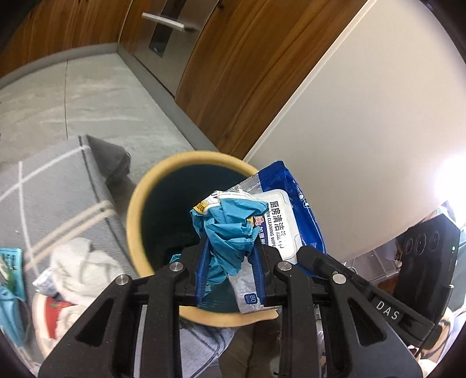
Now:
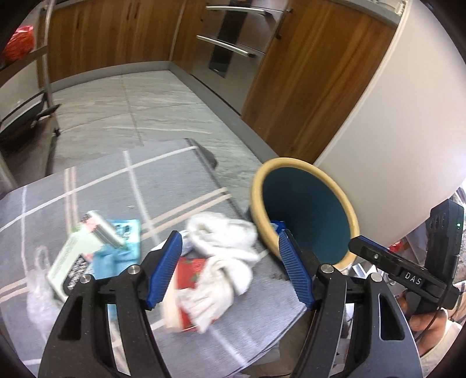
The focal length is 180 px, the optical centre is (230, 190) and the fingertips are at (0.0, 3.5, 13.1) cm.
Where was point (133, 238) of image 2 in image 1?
[18, 270]
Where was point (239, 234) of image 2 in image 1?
[98, 277]
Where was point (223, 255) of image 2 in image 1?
[80, 304]
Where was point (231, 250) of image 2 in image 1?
[88, 298]
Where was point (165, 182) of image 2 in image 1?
[46, 199]
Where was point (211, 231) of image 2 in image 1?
[67, 273]
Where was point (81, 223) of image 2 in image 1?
out of view
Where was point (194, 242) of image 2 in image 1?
[55, 283]
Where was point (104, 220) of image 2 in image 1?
out of view
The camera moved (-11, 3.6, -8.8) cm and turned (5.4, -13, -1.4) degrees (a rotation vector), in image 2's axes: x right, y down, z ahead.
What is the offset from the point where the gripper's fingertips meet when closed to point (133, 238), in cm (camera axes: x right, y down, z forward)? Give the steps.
Same point in image 1: (18, 270)
Lens distortion: too large to triangulate
Depth by eye ≈ 20.8 cm
Right of the camera ≈ -12.9 cm
Down from the camera ≈ 6.4 cm
Offset = (right, down, depth) − fingertips = (-12.9, 6.4, 20.8) − (0.0, 3.5, 13.1) = (-12.9, 2.9, 7.7) cm
Between the fingers? no
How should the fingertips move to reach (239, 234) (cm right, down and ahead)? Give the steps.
Same point in image 1: (98, 277)
Lens distortion: too large to triangulate
Depth by eye ≈ 22.5 cm
Right of the camera = (x − centre x) × depth ÷ focal length = (239 − 230) × 22.5 ÷ 180 = 1.1 cm
Down from the camera = (y − centre y) × depth ÷ focal length = (234 − 190) × 22.5 ÷ 180 = 5.5 cm
Offset = (right, down, depth) − fingertips = (1.1, 5.5, 22.5) − (0.0, 3.5, 13.1) = (1.1, 2.0, 9.4) cm
Between the fingers? no
